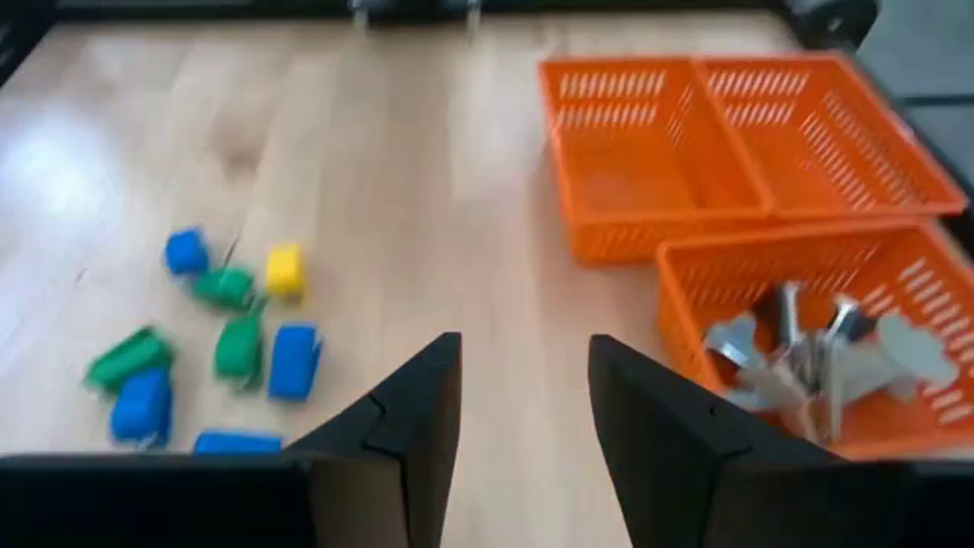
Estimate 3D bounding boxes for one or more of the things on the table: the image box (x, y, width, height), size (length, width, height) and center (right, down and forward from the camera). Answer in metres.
1. blue block: [110, 367, 62, 79], [0.037, 0.019, 0.023], [-0.169, 0.066, 0.243] m
2. green block: [215, 315, 48, 72], [0.037, 0.019, 0.023], [-0.129, 0.042, 0.261] m
3. blue block: [268, 324, 53, 76], [0.035, 0.020, 0.023], [-0.099, 0.049, 0.257] m
4. green block: [85, 326, 88, 67], [0.037, 0.022, 0.018], [-0.187, 0.049, 0.259] m
5. green block: [193, 268, 61, 43], [0.034, 0.019, 0.024], [-0.149, 0.010, 0.282] m
6. yellow block: [266, 244, 38, 53], [0.033, 0.019, 0.023], [-0.116, 0.001, 0.290] m
7. blue block: [164, 228, 44, 48], [0.030, 0.020, 0.022], [-0.179, -0.010, 0.297] m

